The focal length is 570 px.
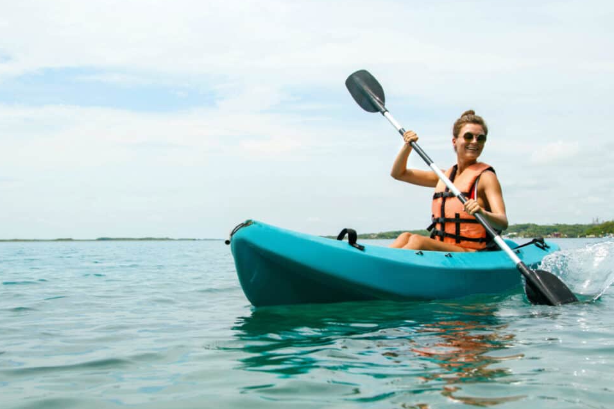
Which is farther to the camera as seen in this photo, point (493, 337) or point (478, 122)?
point (478, 122)

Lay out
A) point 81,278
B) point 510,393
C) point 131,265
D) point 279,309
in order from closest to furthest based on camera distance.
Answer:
point 510,393, point 279,309, point 81,278, point 131,265

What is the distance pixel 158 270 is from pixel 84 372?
742cm

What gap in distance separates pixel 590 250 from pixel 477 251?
1.72 meters

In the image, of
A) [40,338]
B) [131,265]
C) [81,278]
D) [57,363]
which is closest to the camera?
[57,363]

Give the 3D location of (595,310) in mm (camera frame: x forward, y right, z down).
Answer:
(4298, 2191, 807)

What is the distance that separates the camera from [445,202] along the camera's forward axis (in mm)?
5092

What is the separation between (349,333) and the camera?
3.42 meters

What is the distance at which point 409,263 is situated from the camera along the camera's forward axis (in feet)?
14.4

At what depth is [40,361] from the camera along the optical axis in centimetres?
291

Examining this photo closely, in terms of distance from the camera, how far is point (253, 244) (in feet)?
13.3

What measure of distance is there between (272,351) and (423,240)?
222 cm

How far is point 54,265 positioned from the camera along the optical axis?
36.7 feet

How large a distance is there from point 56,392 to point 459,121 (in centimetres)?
403

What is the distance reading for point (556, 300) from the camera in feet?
14.6

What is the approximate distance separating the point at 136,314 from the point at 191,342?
141 cm

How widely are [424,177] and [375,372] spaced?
3329mm

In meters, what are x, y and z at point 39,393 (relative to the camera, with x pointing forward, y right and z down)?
(2.34, -1.10, 0.78)

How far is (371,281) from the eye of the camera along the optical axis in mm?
4302

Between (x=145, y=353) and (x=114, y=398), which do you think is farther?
(x=145, y=353)

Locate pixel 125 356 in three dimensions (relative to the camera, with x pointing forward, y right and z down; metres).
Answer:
(2.97, -0.95, 0.79)

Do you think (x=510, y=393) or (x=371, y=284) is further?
(x=371, y=284)

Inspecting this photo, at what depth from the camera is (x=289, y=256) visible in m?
4.07
